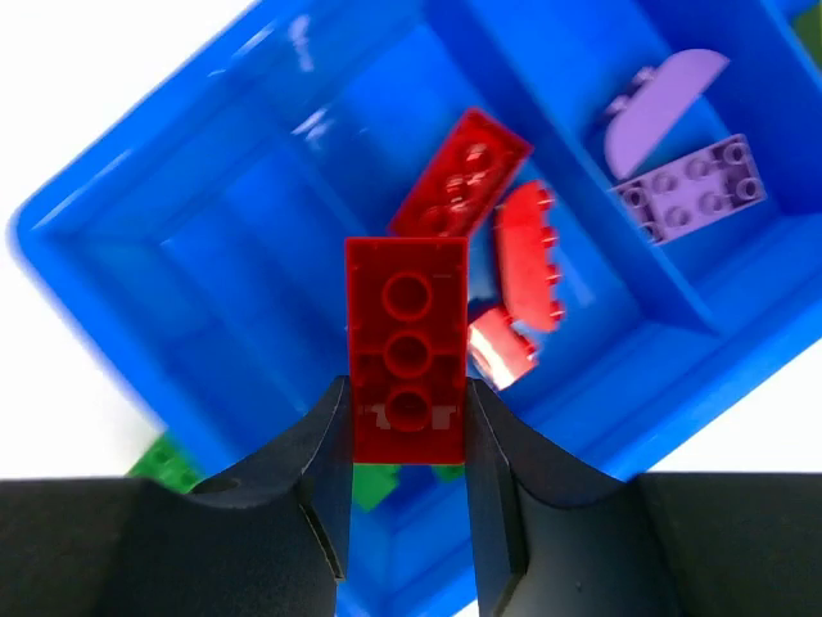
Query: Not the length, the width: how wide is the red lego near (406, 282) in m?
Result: 0.030
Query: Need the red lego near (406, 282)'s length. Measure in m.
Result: 0.061
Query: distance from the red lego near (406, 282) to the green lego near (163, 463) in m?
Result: 0.174
